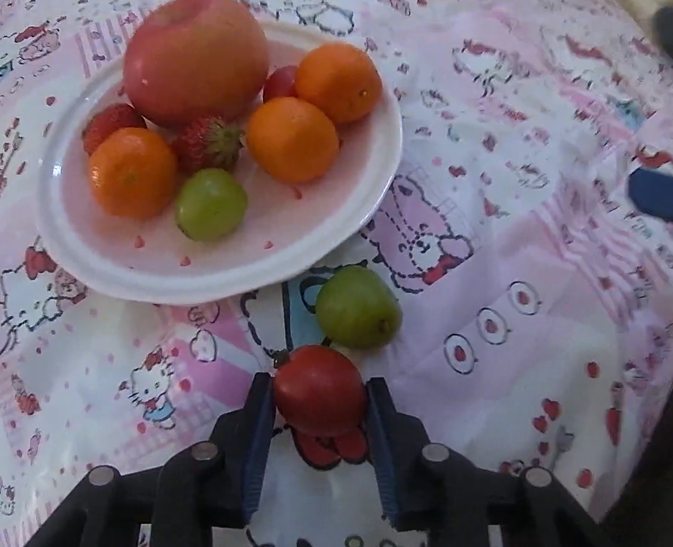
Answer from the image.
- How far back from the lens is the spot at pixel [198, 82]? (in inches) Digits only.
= 5.4
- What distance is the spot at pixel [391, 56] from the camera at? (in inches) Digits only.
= 8.1
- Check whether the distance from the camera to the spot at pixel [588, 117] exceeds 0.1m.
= yes
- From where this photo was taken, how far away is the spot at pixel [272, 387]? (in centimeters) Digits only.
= 10.8
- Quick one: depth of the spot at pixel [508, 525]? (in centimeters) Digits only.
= 6.0
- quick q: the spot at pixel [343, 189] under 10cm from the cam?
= no
